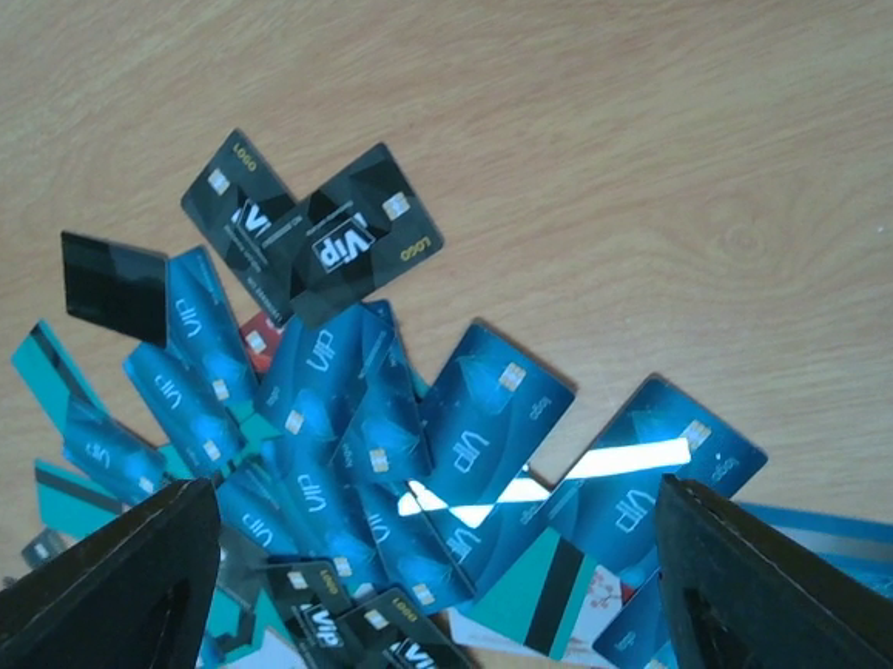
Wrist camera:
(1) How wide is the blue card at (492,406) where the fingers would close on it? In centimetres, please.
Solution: 5.3 cm
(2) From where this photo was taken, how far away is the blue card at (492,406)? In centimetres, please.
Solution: 26.7 cm
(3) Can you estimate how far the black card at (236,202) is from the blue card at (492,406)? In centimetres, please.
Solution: 15.8 cm
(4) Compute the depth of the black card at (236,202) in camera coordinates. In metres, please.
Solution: 0.298 m
